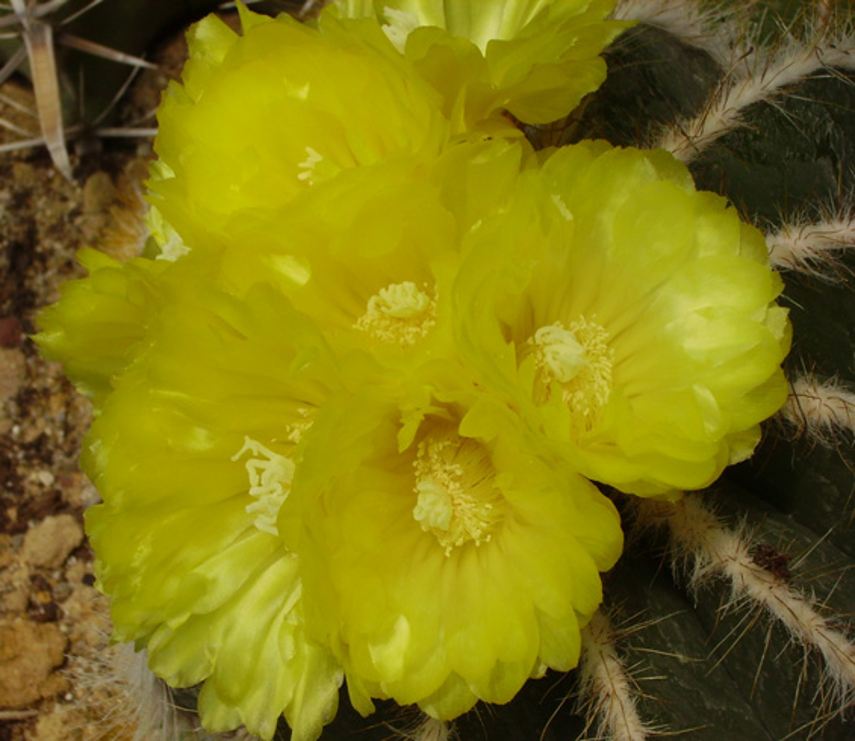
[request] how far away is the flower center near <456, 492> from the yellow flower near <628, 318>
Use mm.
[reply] 36 millimeters.
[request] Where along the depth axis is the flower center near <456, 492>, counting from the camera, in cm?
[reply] 20.6 centimeters.
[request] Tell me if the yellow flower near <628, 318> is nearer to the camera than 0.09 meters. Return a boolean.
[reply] False
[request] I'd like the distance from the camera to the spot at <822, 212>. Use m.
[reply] 0.219 meters.
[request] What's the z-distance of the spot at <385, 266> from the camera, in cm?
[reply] 20.6 centimeters.
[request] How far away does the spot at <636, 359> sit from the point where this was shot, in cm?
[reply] 20.5 centimeters.
